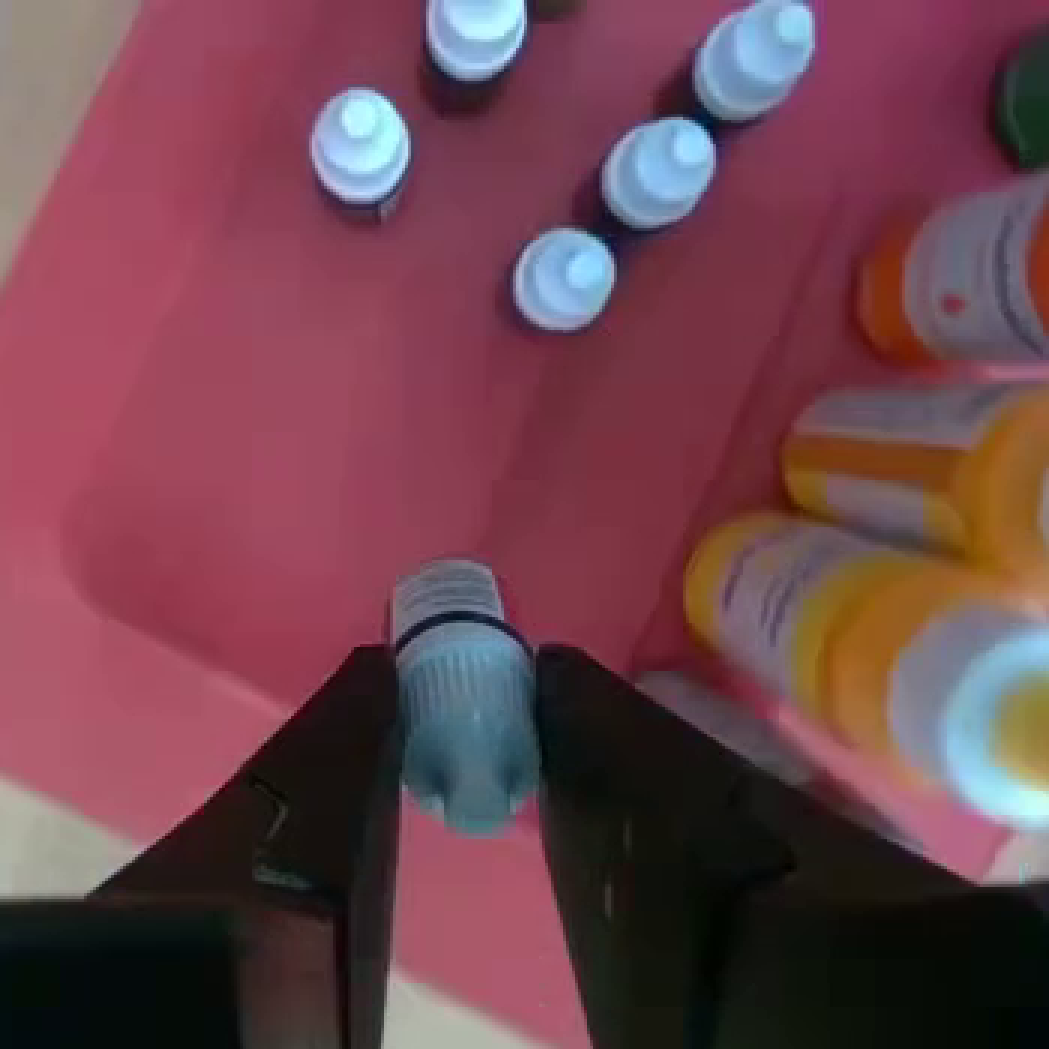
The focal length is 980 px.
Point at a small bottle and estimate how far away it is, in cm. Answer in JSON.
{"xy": [358, 136], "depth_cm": 16.2}
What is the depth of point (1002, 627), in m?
0.129
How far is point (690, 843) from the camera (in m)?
0.067
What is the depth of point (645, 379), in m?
0.215
